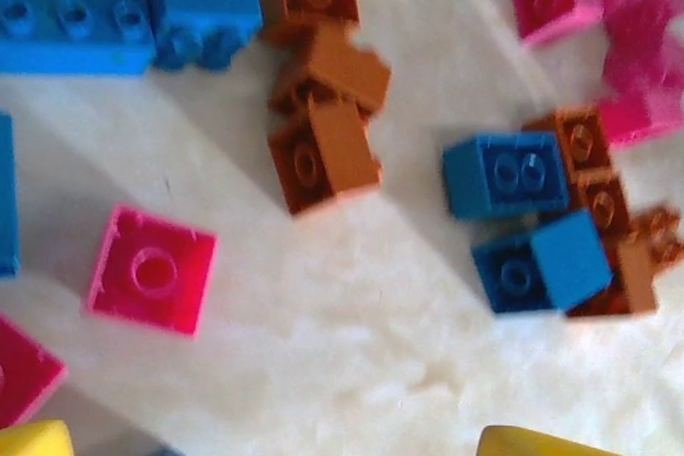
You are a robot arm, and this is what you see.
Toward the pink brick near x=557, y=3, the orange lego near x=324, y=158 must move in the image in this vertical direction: up.
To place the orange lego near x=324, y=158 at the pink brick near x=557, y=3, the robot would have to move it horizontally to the right in the image.
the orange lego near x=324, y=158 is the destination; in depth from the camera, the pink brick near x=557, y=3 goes closer
